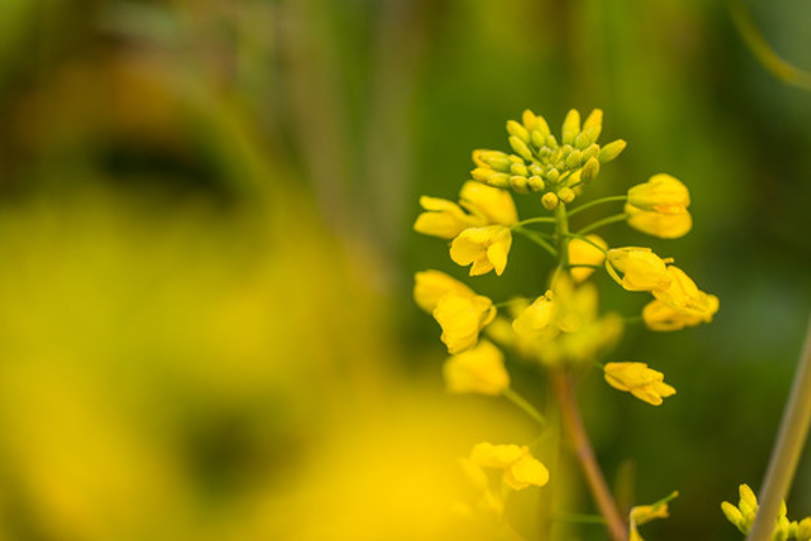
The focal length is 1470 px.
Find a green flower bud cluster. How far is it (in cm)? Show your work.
Position in the image: (547, 158)
Edge pixels: (470, 173), (625, 143)
Apparent span = √((625 - 470)² + (173 - 143)²) = 158 px
Real span ≈ 2.1 cm
Distance = focal length · real span / apparent span = 1470 · 2.1 / 158 = 19.5 cm
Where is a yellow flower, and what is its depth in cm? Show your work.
Position in the image: (475, 208)
Edge pixels: (415, 223), (514, 203)
Apparent span = √((514 - 415)² + (223 - 203)²) = 101 px
Real span ≈ 1.4 cm
Distance = focal length · real span / apparent span = 1470 · 1.4 / 101 = 20.4 cm
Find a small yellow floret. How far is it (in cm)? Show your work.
Position in the image: (511, 465)
Edge pixels: (473, 448), (548, 480)
Apparent span = √((548 - 473)² + (480 - 448)²) = 82 px
Real span ≈ 1.1 cm
Distance = focal length · real span / apparent span = 1470 · 1.1 / 82 = 19.7 cm
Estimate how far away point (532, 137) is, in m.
0.207
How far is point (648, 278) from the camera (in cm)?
18.4
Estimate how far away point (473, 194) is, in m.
0.211
